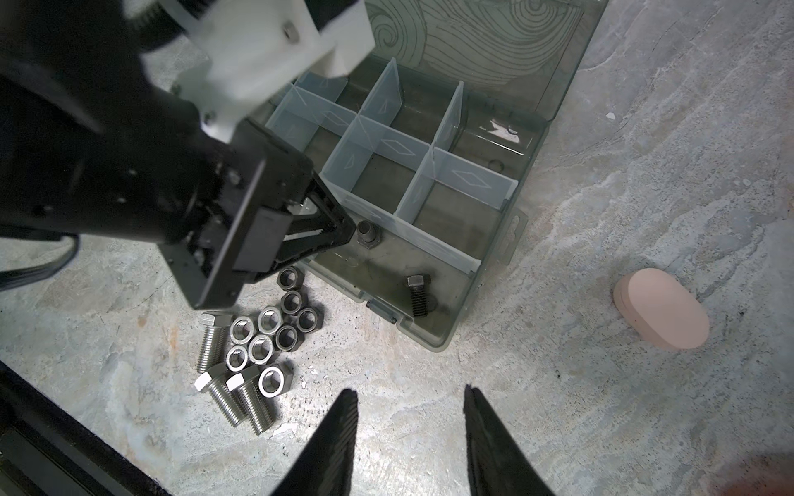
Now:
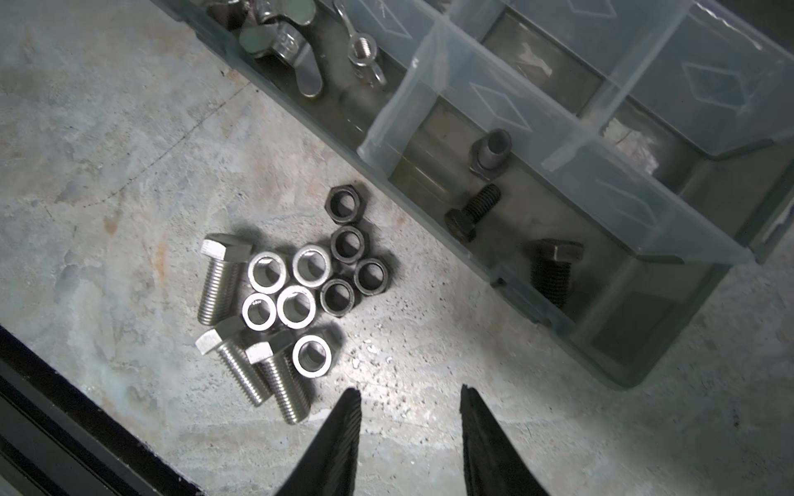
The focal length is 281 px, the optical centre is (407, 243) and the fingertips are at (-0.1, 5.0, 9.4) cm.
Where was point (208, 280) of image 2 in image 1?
[204, 341]
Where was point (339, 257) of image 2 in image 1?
[287, 311]
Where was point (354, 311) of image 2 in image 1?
[301, 347]
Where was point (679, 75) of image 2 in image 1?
[455, 175]
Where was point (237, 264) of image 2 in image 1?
[223, 328]
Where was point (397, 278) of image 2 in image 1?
[327, 319]
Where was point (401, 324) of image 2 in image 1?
[332, 350]
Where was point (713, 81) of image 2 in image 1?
[468, 176]
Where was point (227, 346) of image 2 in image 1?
[215, 384]
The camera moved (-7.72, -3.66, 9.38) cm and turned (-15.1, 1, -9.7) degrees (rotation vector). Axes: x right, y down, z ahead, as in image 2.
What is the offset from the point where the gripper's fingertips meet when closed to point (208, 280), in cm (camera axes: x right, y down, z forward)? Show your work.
Match in image 1: (204, 341)
Lens distortion: small, but non-square pixels can throw off triangulation
Estimated depth ≈ 16.2 cm
Right of the camera = (x - centre x) * depth / focal length = (208 - 407) * 16.2 / 281 = -11.5 cm
Down from the camera = (y - centre y) * depth / focal length = (280 - 243) * 16.2 / 281 = 2.1 cm
From the fingertips = (right, down, depth) - fingertips = (-11.5, 2.1, 16.2) - (-0.1, 5.0, 9.4) = (-11.4, -2.9, 6.8) cm
Is that point where the fingertips would close? no
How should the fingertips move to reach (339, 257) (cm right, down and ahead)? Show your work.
Match in image 1: (287, 311)
Lens distortion: small
With the camera's turn undone = (287, 311) rotated by (15.1, -1, 9.7) degrees = (280, 215)
Shift in x = 280 - 339 = -59 px
Pixels from centre = 280 - 407 = -127 px
Depth = (focal length * move right - pixels from centre * move ahead) / shift = (281 * (-7.72) - (-127) * 9.38) / (-59) = (-2169.32 - (-1191.26)) / (-59) = -978.06 / (-59) = 16.6 cm
Right of the camera = (x - centre x) * depth / focal length = (339 - 407) * 16.6 / 281 = -4.0 cm
Down from the camera = (y - centre y) * depth / focal length = (257 - 243) * 16.6 / 281 = 0.8 cm
From the fingertips = (right, down, depth) - fingertips = (-4.0, 0.8, 16.6) - (-0.1, 5.0, 9.4) = (-3.9, -4.2, 7.2) cm
Is that point where the fingertips would close? no
